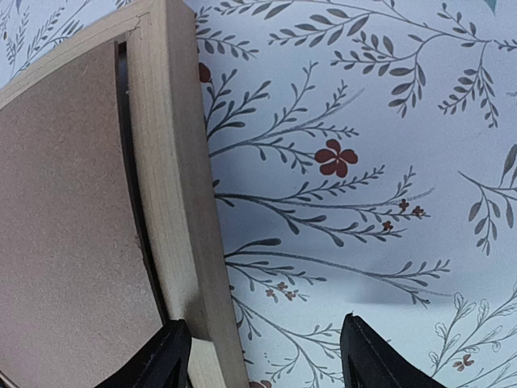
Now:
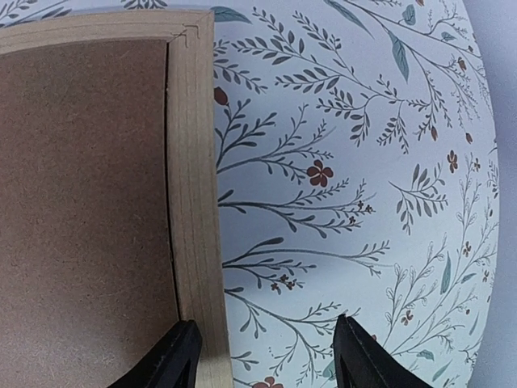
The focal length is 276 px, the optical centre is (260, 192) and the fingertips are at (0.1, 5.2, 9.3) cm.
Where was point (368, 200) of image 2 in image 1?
[418, 198]
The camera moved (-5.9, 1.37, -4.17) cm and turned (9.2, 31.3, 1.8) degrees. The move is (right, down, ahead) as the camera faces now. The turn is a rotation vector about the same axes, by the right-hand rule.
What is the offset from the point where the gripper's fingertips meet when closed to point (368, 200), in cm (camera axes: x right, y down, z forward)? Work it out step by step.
Match in image 1: (418, 198)
Lens distortion: noticeable, but triangulation still works here
Corrected for the turn = (418, 198) rotated by (-9.2, -31.3, -1.8) degrees = (254, 238)
Parallax in x = 254 - 368 = -114 px
Pixels from centre = 254 - 260 = -6 px
Depth = (focal length * move right - pixels from centre * move ahead) / parallax = (276 * (-5.9) - (-6) * (-4.17)) / (-114) = (-1628.4 - 25.02) / (-114) = -1653.42 / (-114) = 14.5 cm
Right of the camera ≈ 6.1 cm
Down from the camera ≈ 0.4 cm
Offset = (right, down, depth) - fingertips = (6.1, 0.4, 14.5) - (0.1, 5.2, 9.3) = (6.0, -4.8, 5.2) cm
Between the fingers? no
